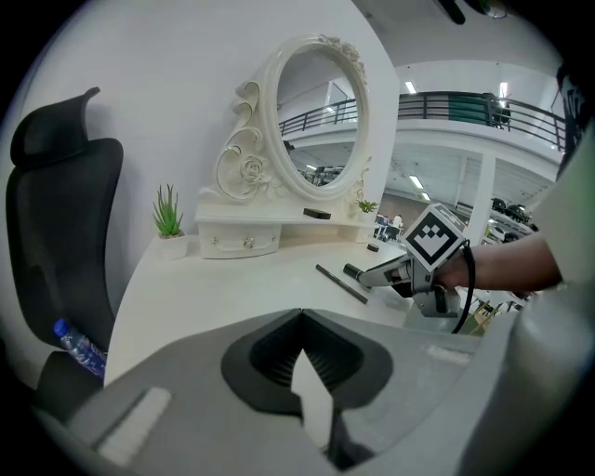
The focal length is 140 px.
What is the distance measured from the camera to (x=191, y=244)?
0.279 metres

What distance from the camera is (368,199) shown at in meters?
0.729

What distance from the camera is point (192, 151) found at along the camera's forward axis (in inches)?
10.82

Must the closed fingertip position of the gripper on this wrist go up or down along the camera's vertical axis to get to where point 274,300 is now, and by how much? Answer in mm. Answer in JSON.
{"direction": "down", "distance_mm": 36}

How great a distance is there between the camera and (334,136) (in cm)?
322.8

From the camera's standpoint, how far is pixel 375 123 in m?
0.527

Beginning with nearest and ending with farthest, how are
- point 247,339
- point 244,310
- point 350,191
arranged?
1. point 247,339
2. point 244,310
3. point 350,191

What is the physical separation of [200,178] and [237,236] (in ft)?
0.699

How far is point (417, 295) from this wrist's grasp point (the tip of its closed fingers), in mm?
192

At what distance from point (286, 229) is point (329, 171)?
12.596ft

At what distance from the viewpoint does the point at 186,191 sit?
30.2cm

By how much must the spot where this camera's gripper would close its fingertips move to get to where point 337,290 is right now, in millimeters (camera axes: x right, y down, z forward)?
(63, 41, 137)

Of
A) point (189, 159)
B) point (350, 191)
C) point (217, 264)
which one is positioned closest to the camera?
point (217, 264)

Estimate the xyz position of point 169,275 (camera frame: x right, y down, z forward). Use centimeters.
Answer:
(-20.8, 5.8, 17.5)

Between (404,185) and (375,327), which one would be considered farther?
(404,185)

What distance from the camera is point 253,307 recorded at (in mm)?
173

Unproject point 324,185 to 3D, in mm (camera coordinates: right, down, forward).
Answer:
(107, -223, 547)

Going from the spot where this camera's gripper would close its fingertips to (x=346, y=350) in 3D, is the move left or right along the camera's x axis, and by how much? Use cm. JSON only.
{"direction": "right", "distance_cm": 1.7}

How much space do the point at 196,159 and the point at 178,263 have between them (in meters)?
0.269

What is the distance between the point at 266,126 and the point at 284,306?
40.2 centimetres

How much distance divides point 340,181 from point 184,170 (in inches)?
21.77

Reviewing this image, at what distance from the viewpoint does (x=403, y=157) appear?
2705mm

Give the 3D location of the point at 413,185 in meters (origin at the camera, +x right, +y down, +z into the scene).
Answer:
(3.703, -1.761, 3.632)

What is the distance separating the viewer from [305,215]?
417mm

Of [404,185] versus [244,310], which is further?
[404,185]

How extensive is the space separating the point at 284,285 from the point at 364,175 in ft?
2.143
